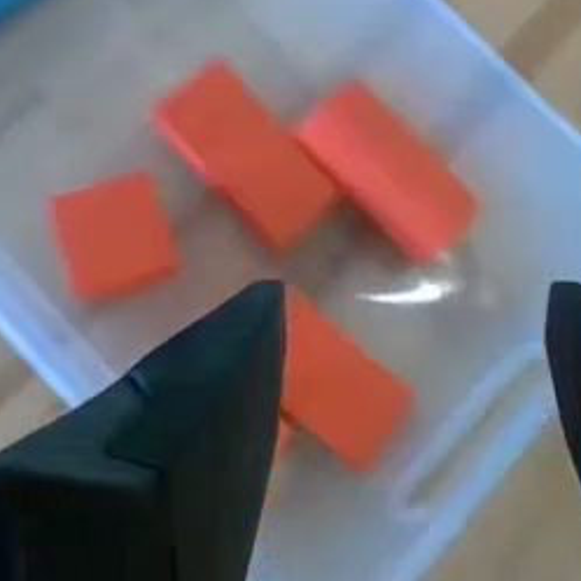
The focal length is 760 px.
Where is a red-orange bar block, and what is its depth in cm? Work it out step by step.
Location: (393, 173)
Edges: (322, 101), (456, 241)
Apparent span = sqrt((456 - 322)^2 + (241 - 101)^2) = 194 px
Physical span ≈ 6.2 cm
Depth = focal length * physical span / apparent span = 760 * 6.2 / 194 = 24.3 cm
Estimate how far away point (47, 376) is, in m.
0.230
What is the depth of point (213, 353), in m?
0.080
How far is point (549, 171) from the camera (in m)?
0.286
